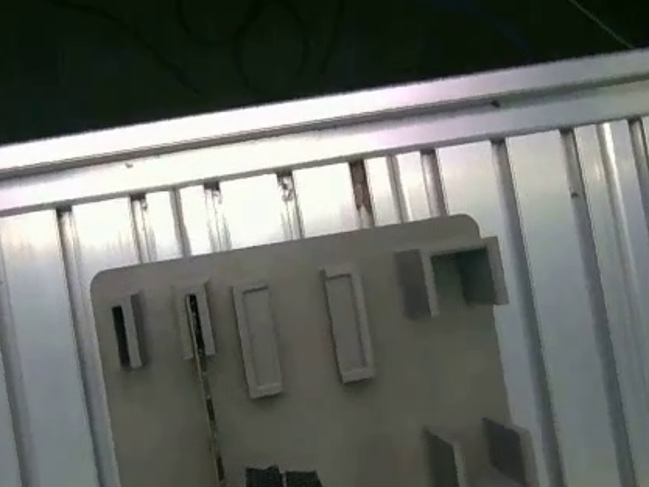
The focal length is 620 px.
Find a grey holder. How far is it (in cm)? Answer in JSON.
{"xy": [483, 470], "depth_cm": 31.4}
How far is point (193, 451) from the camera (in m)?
0.318
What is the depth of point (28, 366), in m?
0.324
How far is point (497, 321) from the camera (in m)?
0.332
